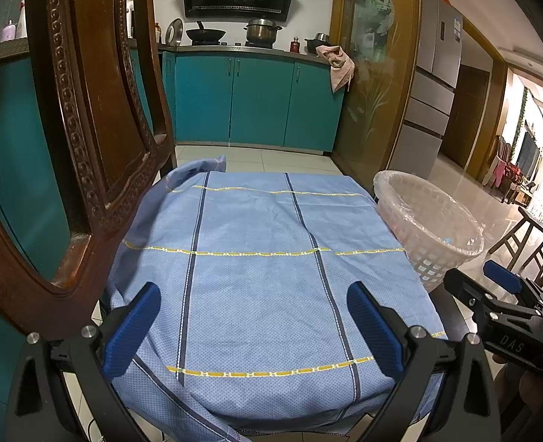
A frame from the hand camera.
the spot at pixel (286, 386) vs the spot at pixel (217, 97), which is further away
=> the spot at pixel (217, 97)
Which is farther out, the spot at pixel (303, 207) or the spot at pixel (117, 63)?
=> the spot at pixel (303, 207)
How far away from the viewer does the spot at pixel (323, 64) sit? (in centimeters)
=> 135.1cm
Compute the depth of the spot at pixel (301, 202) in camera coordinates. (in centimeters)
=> 41.0cm
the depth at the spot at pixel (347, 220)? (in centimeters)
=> 37.9cm
